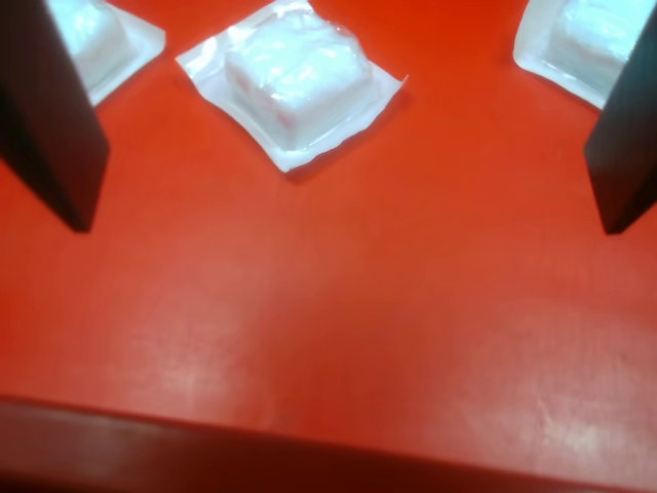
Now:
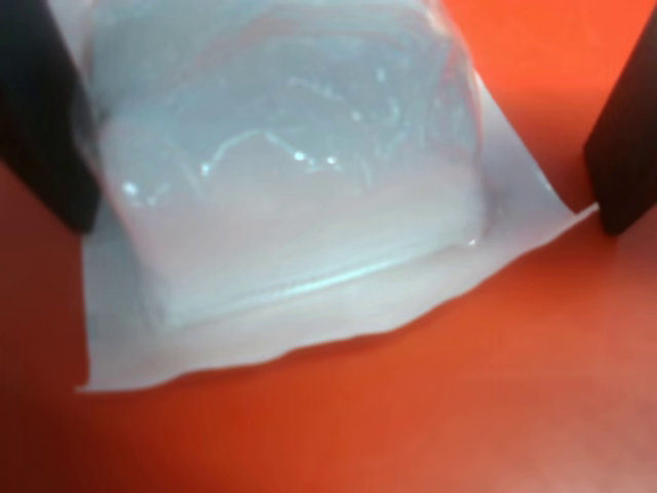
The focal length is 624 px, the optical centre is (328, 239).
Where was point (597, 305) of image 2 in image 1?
[413, 123]
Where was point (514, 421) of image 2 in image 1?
[393, 161]
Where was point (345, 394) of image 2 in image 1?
[340, 166]
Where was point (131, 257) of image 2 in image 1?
[257, 141]
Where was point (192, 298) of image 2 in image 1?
[283, 148]
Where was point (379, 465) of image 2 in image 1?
[356, 181]
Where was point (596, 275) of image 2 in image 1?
[412, 114]
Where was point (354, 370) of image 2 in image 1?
[341, 159]
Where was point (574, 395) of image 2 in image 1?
[409, 150]
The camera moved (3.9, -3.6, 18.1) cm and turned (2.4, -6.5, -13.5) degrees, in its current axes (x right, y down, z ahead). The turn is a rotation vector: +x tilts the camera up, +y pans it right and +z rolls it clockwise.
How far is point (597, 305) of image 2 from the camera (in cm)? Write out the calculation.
Same point in image 1: (413, 123)
Lens distortion: small
Corrected for the turn = (413, 123) rotated by (-2.4, 6.5, 13.5) degrees = (508, 179)
Shift in y = 179 - 305 = -126 px
Pixels from centre = 179 - 239 = -60 px
Depth = (focal length * move down - pixels from centre * move ahead) / shift = (624 * (-3.6) - (-60) * 18.1) / (-126) = (-2246.4 - (-1086)) / (-126) = -1160.4 / (-126) = 9.2 cm
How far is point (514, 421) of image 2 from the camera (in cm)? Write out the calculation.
Same point in image 1: (393, 161)
Lens distortion: small
Corrected for the turn = (393, 161) rotated by (-2.4, 6.5, 13.5) degrees = (478, 212)
Shift in y = 212 - 421 = -209 px
Pixels from centre = 212 - 239 = -27 px
Depth = (focal length * move down - pixels from centre * move ahead) / shift = (624 * (-3.6) - (-27) * 18.1) / (-209) = (-2246.4 - (-488.7)) / (-209) = -1757.7 / (-209) = 8.4 cm
